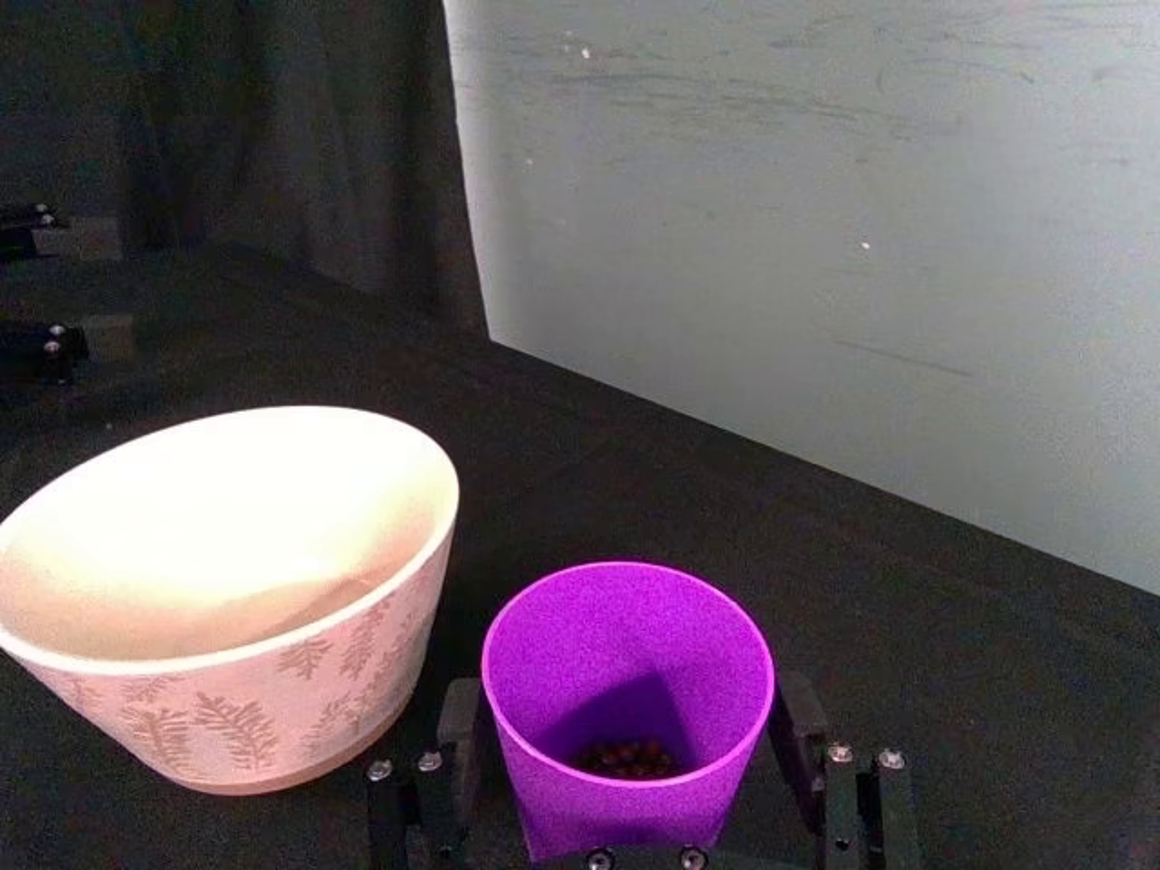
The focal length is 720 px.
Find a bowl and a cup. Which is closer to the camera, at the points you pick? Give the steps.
Bowl: pixel (238, 696), depth: about 17.4 cm
Cup: pixel (626, 676), depth: about 20.1 cm
Depths: 17.4 < 20.1
Answer: bowl
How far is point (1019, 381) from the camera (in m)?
0.575
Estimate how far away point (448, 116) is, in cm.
77.7
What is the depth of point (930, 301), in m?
0.598
